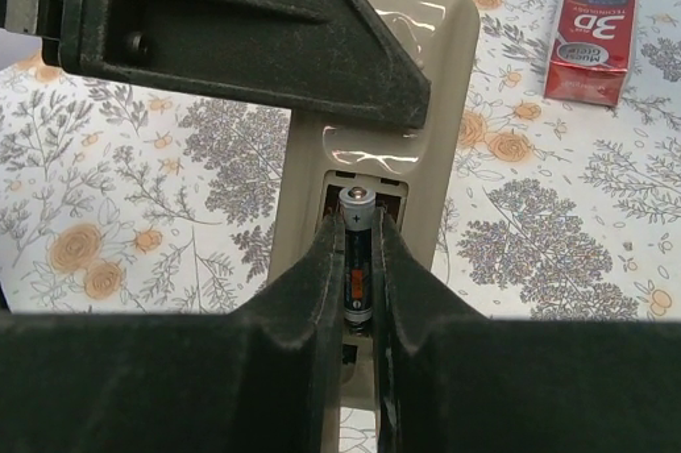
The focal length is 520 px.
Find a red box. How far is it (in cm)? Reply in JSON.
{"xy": [592, 55], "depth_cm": 38.5}
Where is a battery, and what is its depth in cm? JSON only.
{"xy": [357, 202], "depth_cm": 13.6}
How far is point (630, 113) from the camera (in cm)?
39.4
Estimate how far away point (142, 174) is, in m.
0.415
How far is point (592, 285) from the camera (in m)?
0.319
